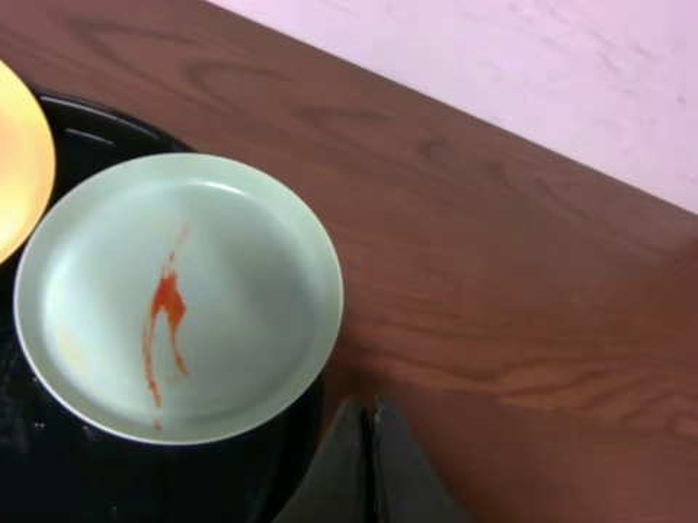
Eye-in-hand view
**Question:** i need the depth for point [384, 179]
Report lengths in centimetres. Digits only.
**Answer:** 45.7

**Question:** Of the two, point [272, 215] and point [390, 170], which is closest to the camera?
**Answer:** point [272, 215]

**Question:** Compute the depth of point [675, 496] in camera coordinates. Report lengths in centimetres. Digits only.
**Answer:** 42.6

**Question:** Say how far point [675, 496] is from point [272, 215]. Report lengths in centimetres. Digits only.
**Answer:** 44.3

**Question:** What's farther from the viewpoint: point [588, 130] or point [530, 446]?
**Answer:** point [588, 130]

